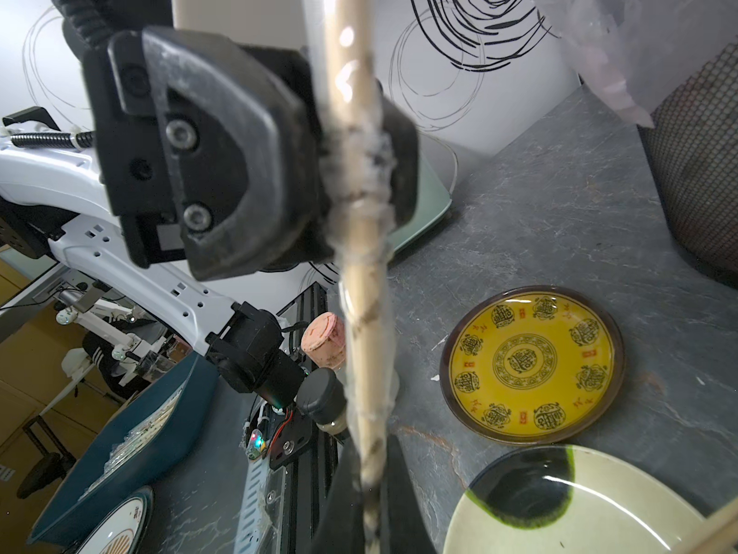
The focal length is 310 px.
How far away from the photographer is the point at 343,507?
0.219 ft

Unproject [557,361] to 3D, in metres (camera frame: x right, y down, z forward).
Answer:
(0.158, 0.066, 0.258)

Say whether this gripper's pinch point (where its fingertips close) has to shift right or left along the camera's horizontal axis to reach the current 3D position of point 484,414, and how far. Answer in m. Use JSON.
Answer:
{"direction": "right", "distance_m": 0.098}

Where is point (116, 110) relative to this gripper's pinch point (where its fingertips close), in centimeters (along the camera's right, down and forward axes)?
(-7.7, -9.7, -0.2)

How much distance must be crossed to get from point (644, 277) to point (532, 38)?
56.6 centimetres

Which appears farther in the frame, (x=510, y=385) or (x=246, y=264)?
(x=510, y=385)

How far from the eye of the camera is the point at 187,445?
0.532m

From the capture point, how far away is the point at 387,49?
23.02 inches

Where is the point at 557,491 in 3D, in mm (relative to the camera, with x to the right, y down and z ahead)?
(122, 129, 200)

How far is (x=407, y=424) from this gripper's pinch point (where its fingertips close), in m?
0.237

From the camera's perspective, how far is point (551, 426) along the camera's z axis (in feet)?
0.741

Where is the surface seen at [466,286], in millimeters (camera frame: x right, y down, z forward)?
(126, 11, 401)

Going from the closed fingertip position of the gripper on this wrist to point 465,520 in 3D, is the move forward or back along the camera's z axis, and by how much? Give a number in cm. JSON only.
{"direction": "forward", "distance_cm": 11.8}

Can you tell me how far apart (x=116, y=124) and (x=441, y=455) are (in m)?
0.293

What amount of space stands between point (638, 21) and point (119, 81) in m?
0.215

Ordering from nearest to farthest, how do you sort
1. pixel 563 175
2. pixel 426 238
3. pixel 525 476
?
pixel 525 476 → pixel 563 175 → pixel 426 238

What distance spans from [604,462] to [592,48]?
22.0 centimetres

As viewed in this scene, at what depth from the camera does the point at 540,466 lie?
0.684ft

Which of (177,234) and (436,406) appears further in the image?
(436,406)

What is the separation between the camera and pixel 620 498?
0.178 m

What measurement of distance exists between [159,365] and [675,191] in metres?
1.027

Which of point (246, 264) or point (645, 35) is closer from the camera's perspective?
point (246, 264)

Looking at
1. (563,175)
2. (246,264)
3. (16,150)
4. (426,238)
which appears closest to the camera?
(246,264)

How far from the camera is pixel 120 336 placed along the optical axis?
45.70 inches

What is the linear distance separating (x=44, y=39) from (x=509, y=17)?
2.650 ft

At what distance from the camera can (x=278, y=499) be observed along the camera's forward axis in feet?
1.134

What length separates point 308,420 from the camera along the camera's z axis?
393 mm
